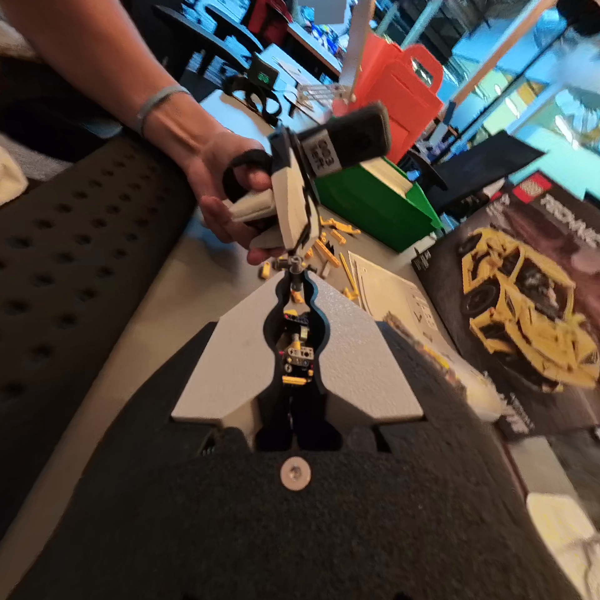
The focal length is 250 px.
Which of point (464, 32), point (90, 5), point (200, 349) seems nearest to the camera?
point (200, 349)

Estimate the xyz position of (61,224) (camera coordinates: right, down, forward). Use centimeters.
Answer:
(-17.3, -5.5, 18.3)

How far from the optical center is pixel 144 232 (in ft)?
0.718

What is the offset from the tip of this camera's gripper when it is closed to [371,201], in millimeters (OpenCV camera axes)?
(140, -176, 337)

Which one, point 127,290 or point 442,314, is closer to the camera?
point 127,290

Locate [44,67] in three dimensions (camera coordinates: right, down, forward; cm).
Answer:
(-29.8, -27.2, 29.4)

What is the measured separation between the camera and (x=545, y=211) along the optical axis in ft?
1.347

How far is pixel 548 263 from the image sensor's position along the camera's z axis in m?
0.390

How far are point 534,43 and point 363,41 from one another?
5.950 metres

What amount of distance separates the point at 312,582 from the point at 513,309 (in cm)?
50.9

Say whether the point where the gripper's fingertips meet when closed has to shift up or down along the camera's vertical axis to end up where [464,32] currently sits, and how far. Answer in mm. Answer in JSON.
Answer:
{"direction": "up", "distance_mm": 5190}

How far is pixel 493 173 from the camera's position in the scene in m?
1.080

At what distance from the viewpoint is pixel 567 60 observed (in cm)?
413.0

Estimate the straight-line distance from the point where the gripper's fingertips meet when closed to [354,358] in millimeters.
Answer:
82

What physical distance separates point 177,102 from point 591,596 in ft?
2.297

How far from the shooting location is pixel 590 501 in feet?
5.842

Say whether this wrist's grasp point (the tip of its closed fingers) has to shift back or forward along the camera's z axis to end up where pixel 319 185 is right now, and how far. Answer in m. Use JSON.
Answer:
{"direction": "forward", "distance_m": 0.320}

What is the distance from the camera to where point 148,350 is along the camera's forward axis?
7.33 inches

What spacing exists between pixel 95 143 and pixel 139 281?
0.847 ft

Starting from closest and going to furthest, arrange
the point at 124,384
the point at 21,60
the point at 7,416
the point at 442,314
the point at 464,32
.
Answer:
the point at 7,416 < the point at 124,384 < the point at 21,60 < the point at 442,314 < the point at 464,32

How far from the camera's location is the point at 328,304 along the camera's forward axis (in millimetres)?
105

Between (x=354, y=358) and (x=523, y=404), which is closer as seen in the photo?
(x=354, y=358)

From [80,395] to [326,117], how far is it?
115.0 cm

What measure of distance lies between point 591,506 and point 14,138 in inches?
126.89

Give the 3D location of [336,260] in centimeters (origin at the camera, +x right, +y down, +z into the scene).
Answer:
(5.6, -5.9, 38.1)

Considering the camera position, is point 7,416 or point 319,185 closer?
point 7,416

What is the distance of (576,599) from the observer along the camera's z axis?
1.53 inches
